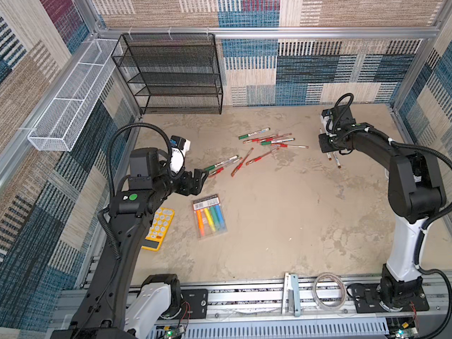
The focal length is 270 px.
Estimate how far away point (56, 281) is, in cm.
75.7
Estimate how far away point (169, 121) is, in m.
1.19
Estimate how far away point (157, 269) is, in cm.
82.0
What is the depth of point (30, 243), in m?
0.67
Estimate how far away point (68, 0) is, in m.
0.82
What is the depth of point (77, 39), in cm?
87.2
